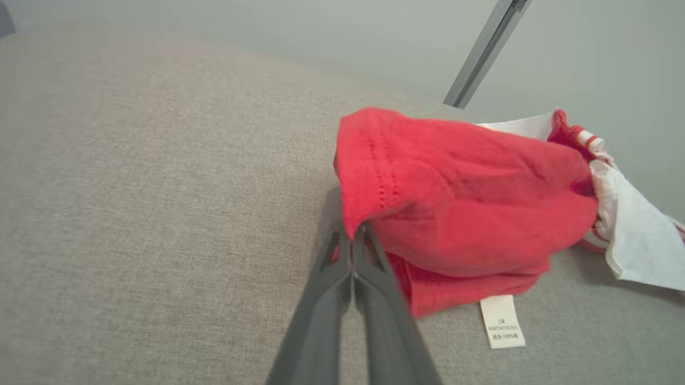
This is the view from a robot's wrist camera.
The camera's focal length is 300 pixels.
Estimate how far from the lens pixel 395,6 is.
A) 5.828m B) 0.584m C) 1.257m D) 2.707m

B) 0.584m

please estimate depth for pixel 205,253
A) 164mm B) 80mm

A) 164mm

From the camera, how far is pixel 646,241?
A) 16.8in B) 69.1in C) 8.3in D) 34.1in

C) 8.3in

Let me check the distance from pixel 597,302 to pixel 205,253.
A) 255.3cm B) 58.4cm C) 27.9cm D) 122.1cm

C) 27.9cm

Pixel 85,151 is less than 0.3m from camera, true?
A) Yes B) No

A) Yes

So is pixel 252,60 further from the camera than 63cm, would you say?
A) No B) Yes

A) No

